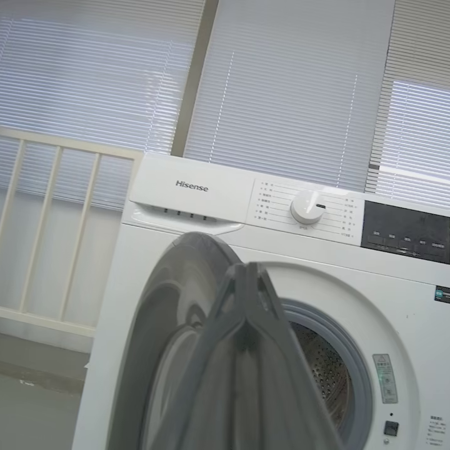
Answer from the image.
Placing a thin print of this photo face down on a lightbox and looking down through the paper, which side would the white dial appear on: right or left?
left
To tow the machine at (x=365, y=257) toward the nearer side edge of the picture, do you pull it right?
yes
